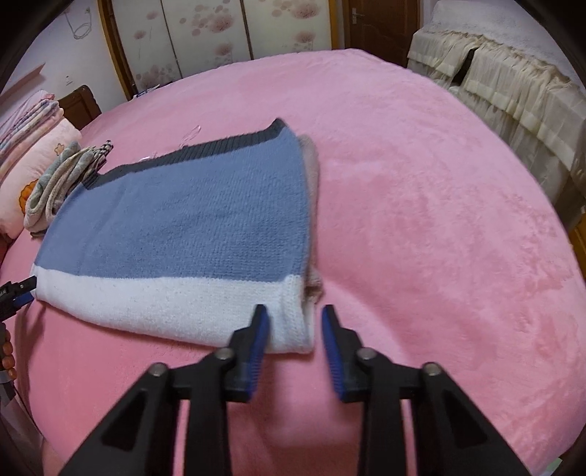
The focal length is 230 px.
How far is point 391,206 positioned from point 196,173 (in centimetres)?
18.9

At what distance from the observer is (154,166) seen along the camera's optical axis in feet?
0.771

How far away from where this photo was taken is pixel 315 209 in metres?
0.179

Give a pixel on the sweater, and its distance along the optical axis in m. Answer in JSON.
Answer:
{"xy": [182, 219], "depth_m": 0.166}

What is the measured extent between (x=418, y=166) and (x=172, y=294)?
252mm

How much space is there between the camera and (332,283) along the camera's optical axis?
150 mm

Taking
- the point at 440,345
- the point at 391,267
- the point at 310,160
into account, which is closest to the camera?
the point at 440,345

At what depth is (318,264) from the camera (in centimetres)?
15.9

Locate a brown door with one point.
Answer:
[381,22]

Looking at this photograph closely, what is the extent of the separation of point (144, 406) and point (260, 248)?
0.361ft

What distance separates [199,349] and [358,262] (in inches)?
4.93

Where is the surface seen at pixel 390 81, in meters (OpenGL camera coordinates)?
(0.232, 0.410, -0.382)

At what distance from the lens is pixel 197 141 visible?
290 mm

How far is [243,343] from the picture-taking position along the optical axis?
0.281 feet

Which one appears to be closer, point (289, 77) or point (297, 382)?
point (297, 382)

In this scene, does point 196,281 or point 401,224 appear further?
point 401,224

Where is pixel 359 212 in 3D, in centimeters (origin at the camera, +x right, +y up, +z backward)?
(5.3, 3.3, -17.6)

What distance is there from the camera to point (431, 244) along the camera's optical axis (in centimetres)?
15.1

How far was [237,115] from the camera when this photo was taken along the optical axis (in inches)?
12.87
